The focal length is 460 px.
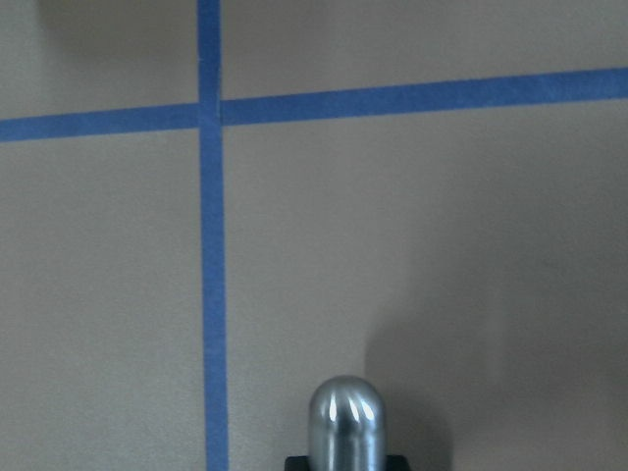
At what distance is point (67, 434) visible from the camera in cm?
20.1

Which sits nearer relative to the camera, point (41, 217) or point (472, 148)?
point (472, 148)

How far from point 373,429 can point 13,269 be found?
0.564 ft

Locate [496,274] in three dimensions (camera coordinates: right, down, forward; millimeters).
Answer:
(61, 12, 154)

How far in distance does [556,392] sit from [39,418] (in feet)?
0.70

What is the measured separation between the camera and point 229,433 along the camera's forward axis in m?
0.18

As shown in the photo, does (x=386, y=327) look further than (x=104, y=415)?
No

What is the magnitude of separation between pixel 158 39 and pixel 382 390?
6.31 inches

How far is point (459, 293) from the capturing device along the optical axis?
15.8cm

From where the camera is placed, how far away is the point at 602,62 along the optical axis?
14.3 centimetres

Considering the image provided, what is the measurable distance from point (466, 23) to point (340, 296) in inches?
4.07

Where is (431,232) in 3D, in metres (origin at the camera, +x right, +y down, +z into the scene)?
(0.041, -0.002, 0.159)

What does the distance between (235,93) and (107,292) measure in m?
0.10

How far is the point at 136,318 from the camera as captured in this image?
0.19 metres

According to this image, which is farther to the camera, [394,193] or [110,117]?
[110,117]

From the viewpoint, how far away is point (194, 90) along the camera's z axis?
178 millimetres

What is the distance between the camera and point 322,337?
0.558 feet

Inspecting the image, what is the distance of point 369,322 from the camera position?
16.6 centimetres

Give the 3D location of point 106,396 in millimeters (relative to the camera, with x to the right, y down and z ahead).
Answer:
(-89, 68, 195)

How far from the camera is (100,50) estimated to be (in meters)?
0.19

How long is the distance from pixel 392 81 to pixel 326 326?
0.298 feet
